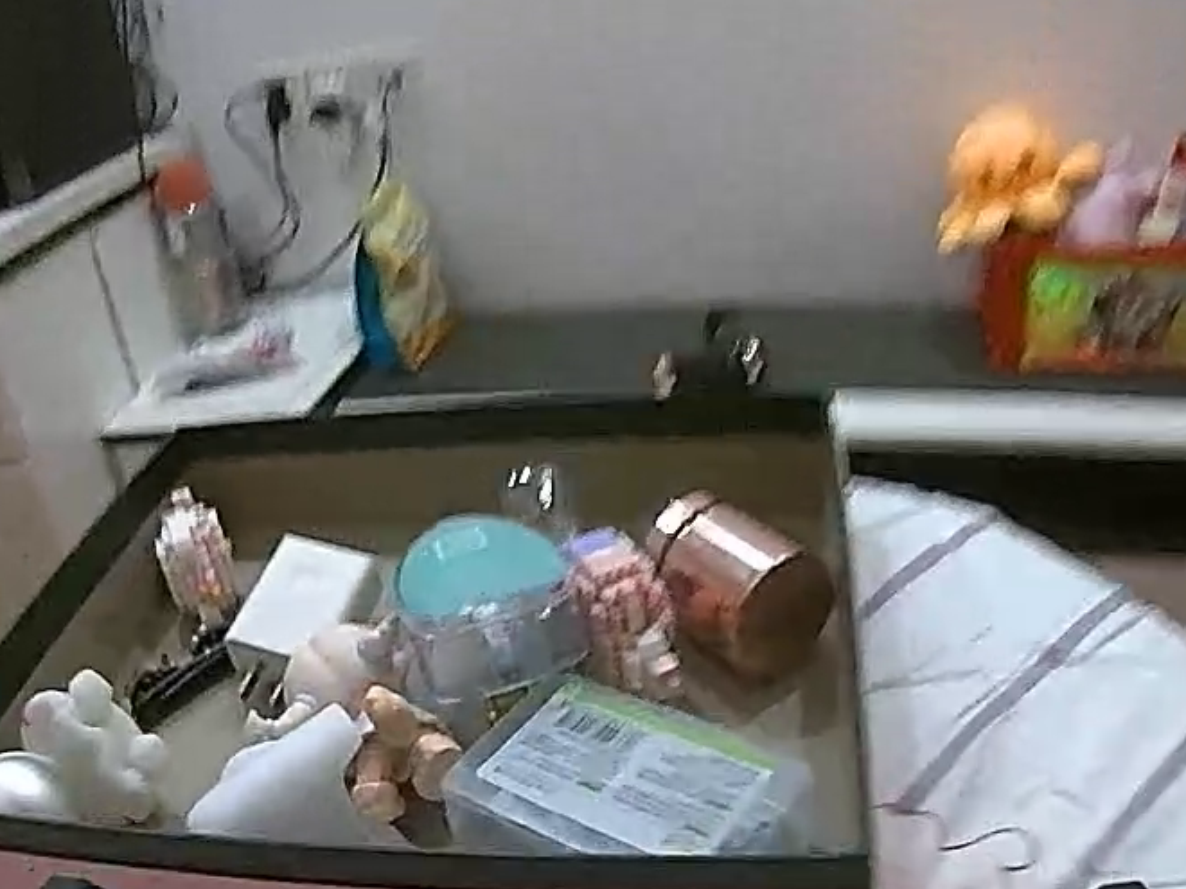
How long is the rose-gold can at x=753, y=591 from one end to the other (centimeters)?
It's about 6.6cm long.
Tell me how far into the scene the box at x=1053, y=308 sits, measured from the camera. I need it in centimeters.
117.3cm from the camera.
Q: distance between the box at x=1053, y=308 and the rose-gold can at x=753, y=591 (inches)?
It's about 40.0in.
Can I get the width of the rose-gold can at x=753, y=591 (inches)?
Looks like 1.7in.
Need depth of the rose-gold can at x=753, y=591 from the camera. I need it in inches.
About 13.4in from the camera.
